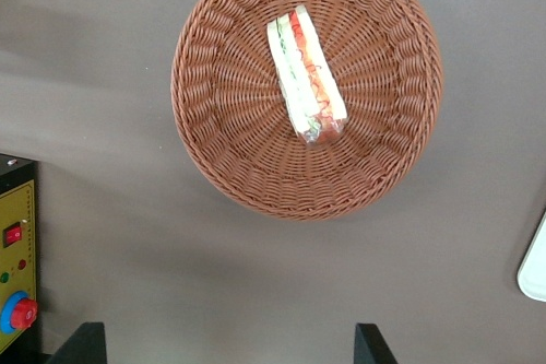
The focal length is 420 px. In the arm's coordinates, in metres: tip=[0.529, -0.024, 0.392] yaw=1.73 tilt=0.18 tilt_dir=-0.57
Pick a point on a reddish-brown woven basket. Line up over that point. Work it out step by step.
Reddish-brown woven basket: pixel (372, 26)
Where the gripper would land: (289, 145)
Error right in the picture ≈ 0.093 m
Error up in the picture ≈ 0.136 m
Picture right, in the arm's axes = (cos(yaw), sin(yaw)) = (cos(1.73), sin(1.73)) = (-0.159, 0.987)
Picture up, in the arm's axes = (-sin(yaw), cos(yaw)) = (-0.987, -0.159)
Move = error right * picture right + error up * picture up = 0.093 * (-0.159, 0.987) + 0.136 * (-0.987, -0.159) = (-0.149, 0.070) m
Goal = tip + move = (0.529, -0.024) + (-0.149, 0.070) = (0.380, 0.046) m
Length of the move = sqrt((-0.149)^2 + 0.070^2) = 0.165 m
Lined up to begin with (within 0.02 m)? 0.165 >= 0.02, so no
